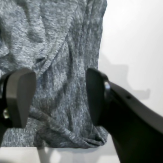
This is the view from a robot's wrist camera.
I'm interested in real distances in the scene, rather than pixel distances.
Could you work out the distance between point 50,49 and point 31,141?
130mm
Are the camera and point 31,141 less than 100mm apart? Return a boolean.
false
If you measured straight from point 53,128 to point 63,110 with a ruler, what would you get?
27mm
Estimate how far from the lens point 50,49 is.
174mm
